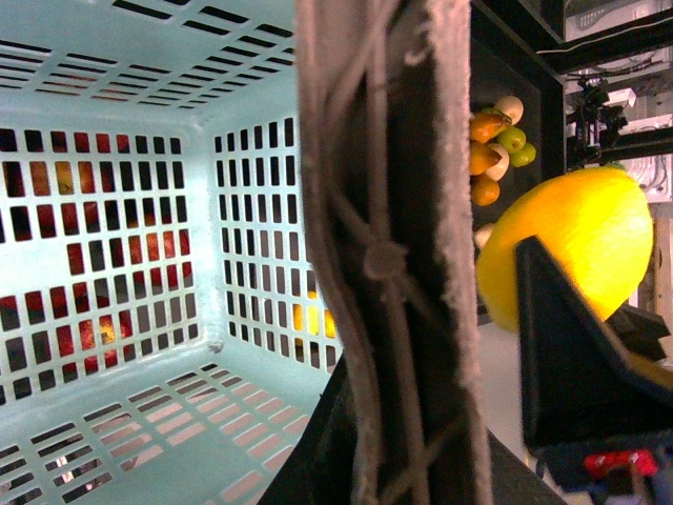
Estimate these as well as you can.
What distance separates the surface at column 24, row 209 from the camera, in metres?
0.261 m
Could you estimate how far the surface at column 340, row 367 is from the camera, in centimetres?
8.4 cm
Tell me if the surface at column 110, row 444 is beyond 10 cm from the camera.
Yep
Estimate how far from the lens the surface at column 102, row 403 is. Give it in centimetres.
29.2 cm
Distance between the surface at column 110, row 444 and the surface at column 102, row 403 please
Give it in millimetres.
46 mm
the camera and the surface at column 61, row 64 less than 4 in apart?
Nope
